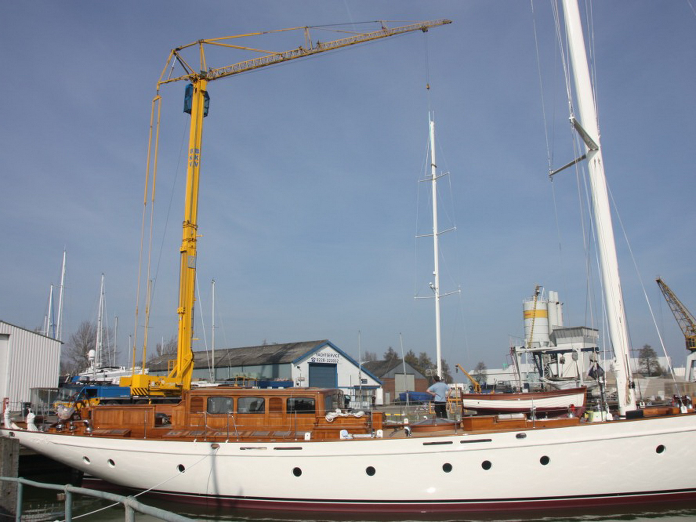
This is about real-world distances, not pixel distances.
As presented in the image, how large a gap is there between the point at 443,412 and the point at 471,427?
10.8 feet

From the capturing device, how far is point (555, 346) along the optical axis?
106 ft

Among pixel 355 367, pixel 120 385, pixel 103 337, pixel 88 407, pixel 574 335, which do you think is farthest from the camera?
pixel 103 337

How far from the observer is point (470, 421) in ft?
44.5

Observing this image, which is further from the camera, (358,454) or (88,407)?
(88,407)

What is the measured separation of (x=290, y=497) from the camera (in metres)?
13.7

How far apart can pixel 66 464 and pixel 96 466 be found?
1.63m

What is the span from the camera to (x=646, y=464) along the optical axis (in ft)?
40.0

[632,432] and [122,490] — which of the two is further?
[122,490]

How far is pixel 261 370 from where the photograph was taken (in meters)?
42.8

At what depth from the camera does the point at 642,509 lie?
12.5 metres

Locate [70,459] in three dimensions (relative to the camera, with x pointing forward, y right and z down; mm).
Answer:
(16231, -8415, 6036)

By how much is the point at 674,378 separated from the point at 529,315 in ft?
77.7

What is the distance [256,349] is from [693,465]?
40.4m

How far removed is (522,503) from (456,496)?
1.58 metres

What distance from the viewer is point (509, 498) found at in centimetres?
1261

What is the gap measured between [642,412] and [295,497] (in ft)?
29.3

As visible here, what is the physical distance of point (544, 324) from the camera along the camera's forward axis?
36.3 m

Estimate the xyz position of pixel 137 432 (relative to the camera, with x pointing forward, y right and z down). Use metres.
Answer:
(15.72, -6.21, 5.07)

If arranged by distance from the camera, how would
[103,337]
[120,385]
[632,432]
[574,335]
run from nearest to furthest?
[632,432], [120,385], [574,335], [103,337]

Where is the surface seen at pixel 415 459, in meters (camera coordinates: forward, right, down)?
(12.91, 1.67, 4.88)

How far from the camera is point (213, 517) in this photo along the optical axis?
46.7 feet

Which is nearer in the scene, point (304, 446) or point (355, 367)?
point (304, 446)
